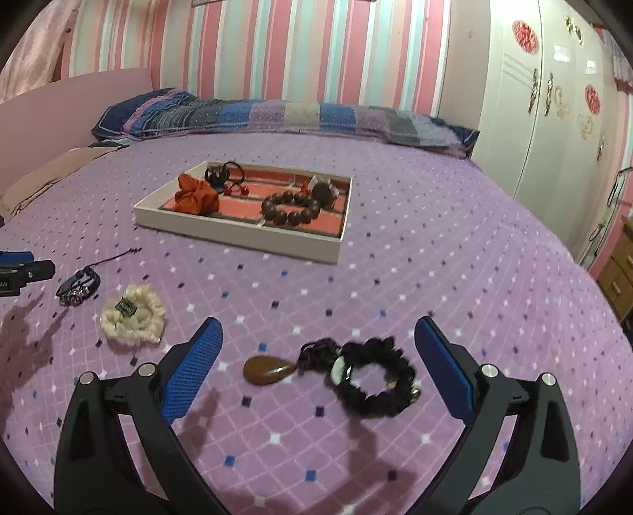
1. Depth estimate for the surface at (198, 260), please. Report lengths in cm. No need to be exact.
The depth is 28 cm.
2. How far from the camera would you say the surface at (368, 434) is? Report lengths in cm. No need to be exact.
Somewhere near 13 cm.
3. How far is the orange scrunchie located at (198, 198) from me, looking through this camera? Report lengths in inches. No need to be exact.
Looks like 13 in.
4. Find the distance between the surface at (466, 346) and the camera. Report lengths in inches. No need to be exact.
Maybe 8 in.
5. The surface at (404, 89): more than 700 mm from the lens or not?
yep
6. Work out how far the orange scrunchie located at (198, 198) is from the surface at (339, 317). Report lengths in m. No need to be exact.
Around 0.28 m, point to point.
